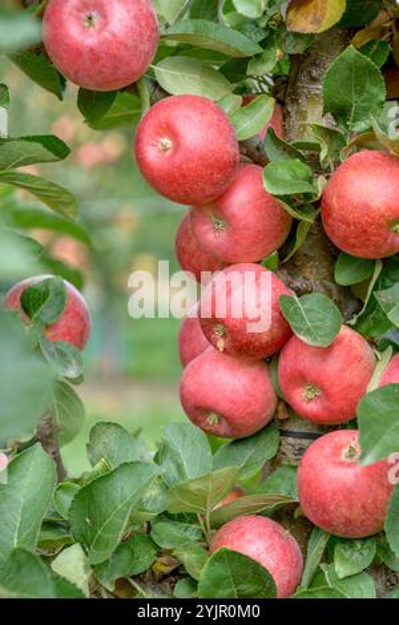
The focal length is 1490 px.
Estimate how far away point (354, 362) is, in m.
1.03
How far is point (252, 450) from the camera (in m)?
1.10
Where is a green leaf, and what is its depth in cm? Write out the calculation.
Position in the image: (108, 508)
Endpoints: (84, 545), (138, 463)
Apparent size = √((138 - 84)² + (545 - 463)²) = 98 px
True size ≈ 6.4 cm
Distance = focal length × true size / apparent size = 1490 × 6.4 / 98 = 97.3 cm
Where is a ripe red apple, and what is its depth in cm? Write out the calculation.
Position in the image: (188, 149)
Endpoints: (165, 99), (210, 201)
Apparent size = √((210 - 165)² + (201 - 99)²) = 111 px
True size ≈ 7.8 cm
Distance = focal length × true size / apparent size = 1490 × 7.8 / 111 = 104.7 cm
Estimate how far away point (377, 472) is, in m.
0.97
